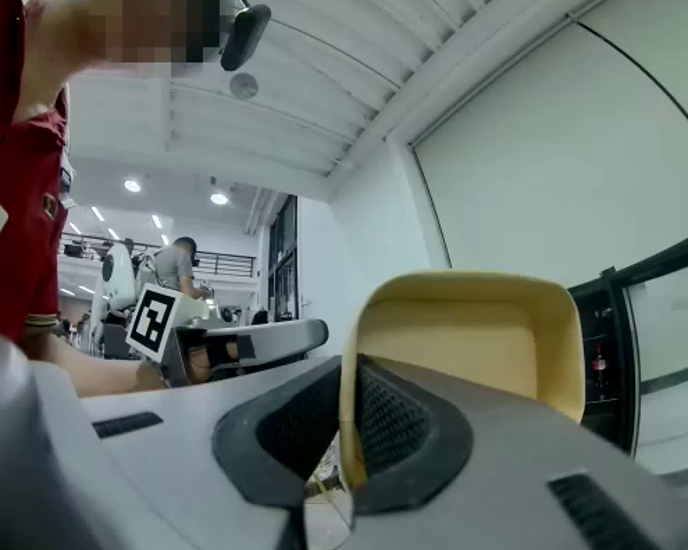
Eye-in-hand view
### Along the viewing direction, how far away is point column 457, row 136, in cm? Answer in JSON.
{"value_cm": 130.6}

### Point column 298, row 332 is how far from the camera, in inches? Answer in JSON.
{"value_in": 7.2}

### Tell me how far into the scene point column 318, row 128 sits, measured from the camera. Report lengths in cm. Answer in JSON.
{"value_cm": 182.0}

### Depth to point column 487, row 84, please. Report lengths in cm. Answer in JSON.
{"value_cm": 99.9}

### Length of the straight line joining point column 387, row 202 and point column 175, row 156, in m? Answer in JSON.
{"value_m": 2.232}

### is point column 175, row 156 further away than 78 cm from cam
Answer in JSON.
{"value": true}

